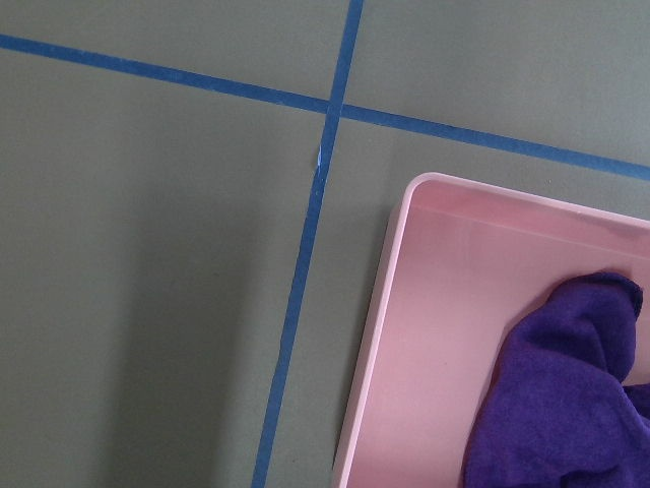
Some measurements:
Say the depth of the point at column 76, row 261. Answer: 346 millimeters
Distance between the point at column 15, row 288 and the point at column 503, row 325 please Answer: 362 millimeters
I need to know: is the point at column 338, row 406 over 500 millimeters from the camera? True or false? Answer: false
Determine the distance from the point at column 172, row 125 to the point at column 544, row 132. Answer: 277 millimeters
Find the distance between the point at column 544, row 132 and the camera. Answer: 350 millimeters
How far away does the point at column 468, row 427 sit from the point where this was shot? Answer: 354 millimeters
